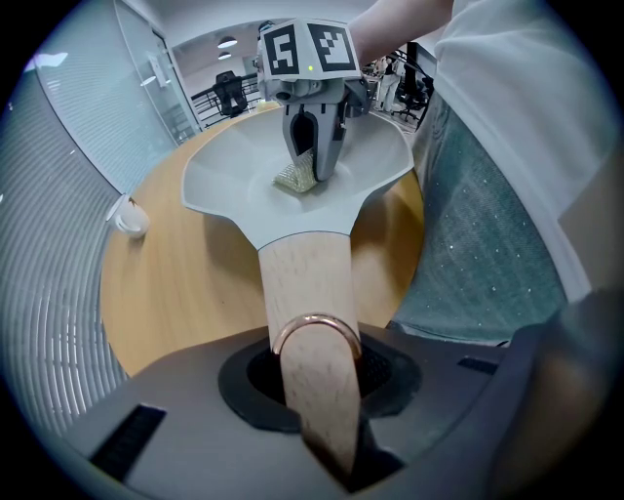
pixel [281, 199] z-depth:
217 millimeters.
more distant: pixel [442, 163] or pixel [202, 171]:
Pixel [202, 171].
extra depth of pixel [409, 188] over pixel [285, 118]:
47 millimeters.
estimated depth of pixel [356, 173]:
224 millimeters.
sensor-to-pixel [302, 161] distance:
179 millimeters.
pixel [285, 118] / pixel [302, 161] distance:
81 millimeters.
